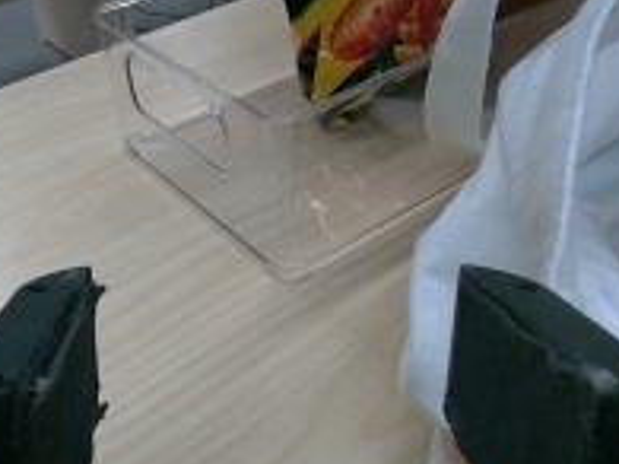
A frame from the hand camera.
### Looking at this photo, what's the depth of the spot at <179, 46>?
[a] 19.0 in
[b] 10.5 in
[a]

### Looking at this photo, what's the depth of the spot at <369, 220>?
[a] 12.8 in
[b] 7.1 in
[a]

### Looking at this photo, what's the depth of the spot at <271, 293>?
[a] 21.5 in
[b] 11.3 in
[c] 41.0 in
[b]

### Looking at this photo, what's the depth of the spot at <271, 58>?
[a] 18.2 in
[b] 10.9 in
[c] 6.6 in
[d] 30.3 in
[a]

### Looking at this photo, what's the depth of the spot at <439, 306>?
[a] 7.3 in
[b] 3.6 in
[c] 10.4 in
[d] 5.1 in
[a]

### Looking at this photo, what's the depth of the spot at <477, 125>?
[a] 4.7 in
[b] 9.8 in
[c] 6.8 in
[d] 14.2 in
[b]

